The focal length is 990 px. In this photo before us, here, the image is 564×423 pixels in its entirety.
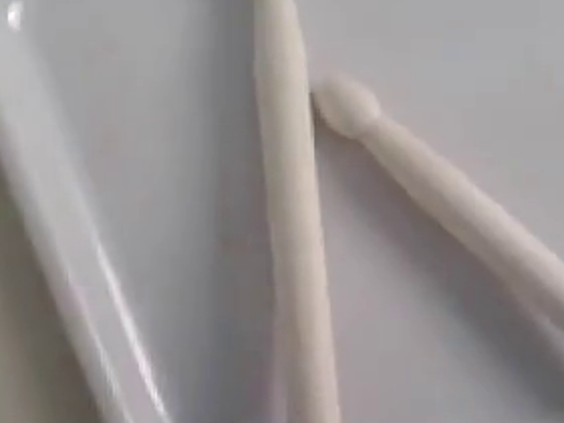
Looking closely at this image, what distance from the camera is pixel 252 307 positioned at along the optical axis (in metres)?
0.273

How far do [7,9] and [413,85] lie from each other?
0.115 metres

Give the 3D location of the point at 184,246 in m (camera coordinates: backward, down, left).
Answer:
(-0.271, 0.010, 0.027)

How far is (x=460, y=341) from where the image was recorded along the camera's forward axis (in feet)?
0.924

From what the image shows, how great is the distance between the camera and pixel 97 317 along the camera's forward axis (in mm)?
262

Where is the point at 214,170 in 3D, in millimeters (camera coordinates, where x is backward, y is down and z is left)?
(-274, -11, 19)

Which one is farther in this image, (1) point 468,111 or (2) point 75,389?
(1) point 468,111

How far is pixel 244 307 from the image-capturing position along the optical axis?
0.895 ft

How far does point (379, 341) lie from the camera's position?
0.278m

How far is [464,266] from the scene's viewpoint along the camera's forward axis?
0.931 feet

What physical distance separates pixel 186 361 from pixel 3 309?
0.168ft

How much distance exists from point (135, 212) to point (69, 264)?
0.076 ft

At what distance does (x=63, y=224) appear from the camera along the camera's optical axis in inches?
10.38

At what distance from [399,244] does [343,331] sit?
29 millimetres

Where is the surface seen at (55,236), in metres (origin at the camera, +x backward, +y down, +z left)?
(-0.263, 0.007, 0.061)

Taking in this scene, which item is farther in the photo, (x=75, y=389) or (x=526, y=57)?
(x=526, y=57)

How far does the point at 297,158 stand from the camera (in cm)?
27.2

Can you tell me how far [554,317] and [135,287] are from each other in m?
0.118

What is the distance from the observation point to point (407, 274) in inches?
11.06

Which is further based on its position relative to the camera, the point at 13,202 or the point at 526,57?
the point at 526,57
